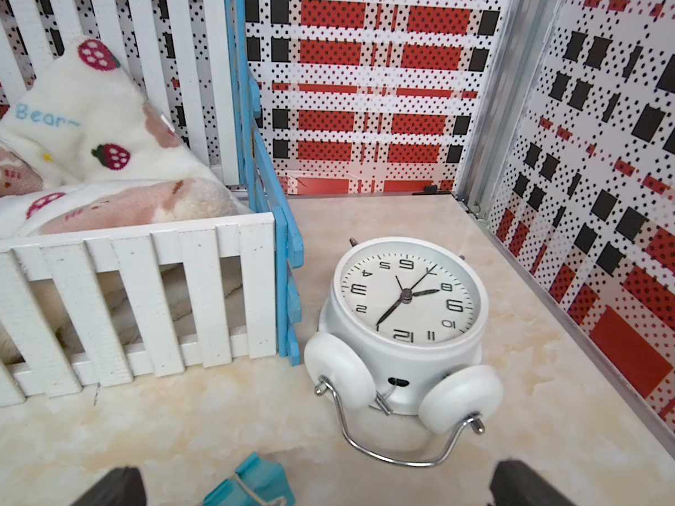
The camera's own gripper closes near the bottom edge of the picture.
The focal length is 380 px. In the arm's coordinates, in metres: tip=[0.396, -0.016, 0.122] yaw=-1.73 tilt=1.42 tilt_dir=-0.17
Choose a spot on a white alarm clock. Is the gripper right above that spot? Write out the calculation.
White alarm clock: pixel (393, 354)
Where the gripper would land: below the image
Error right in the image ≈ 0.047 m
Error up in the image ≈ 0.105 m
Image right, in the arm's axes = (cos(yaw), sin(yaw)) = (cos(-1.73), sin(-1.73)) = (-0.159, -0.987)
Image up, in the arm's axes = (-sin(yaw), cos(yaw)) = (0.987, -0.159)
Move = error right × image right + error up × image up = 0.047 × (-0.159, -0.987) + 0.105 × (0.987, -0.159) = (0.096, -0.063) m
New position = tip + move = (0.396, -0.016) + (0.096, -0.063) = (0.492, -0.079) m
Distance to move = √(0.096² + (-0.063)²) = 0.115 m
Lined up (within 0.02 m)? 0.115 ≥ 0.02, so no
